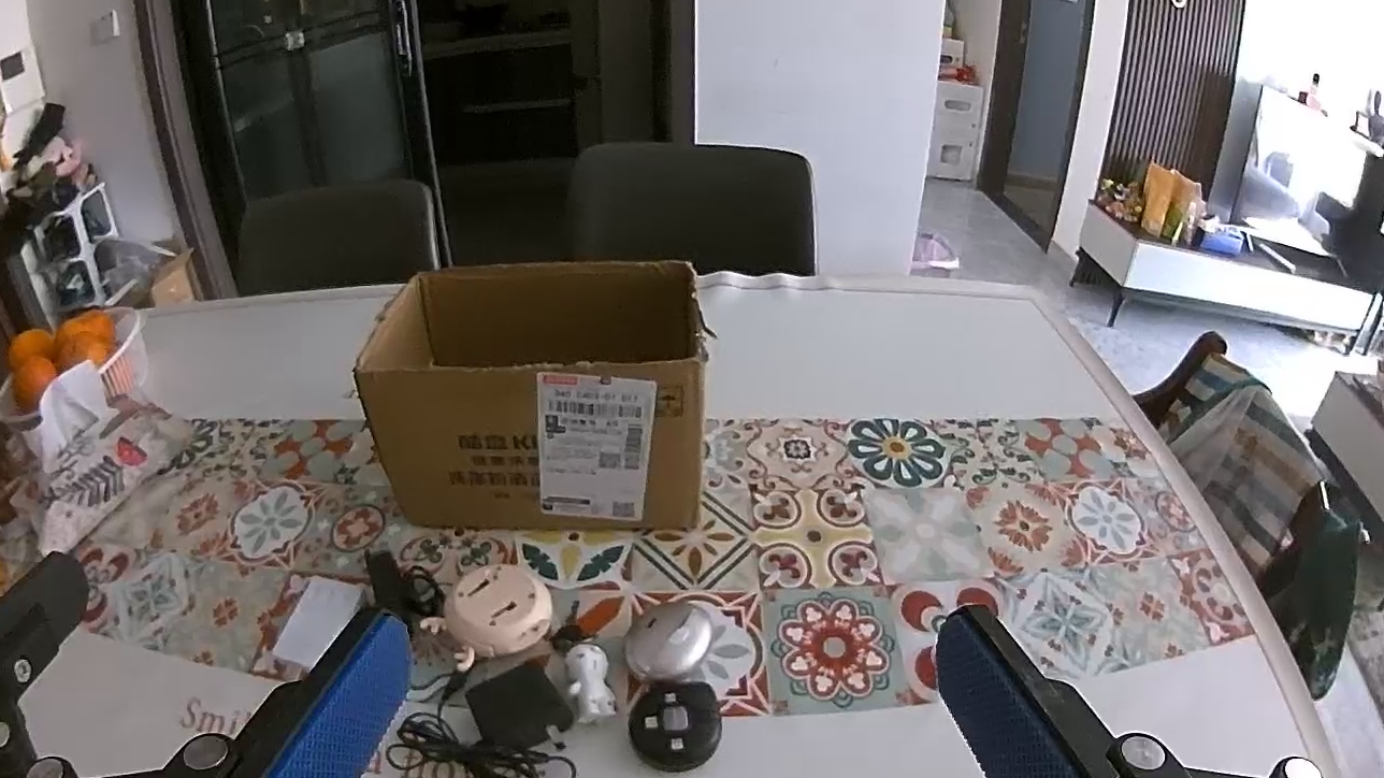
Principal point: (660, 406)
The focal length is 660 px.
Question: Determine the vector, in inches, from the camera's origin to the pink round toy, with components along x right, y down, z forward.
Answer: (-4.4, 4.7, 15.9)

Question: In the camera's frame, with x right, y down, z forward, what is the (x, y, z) position of the silver disc in inches?
Answer: (-0.1, 5.2, 15.6)

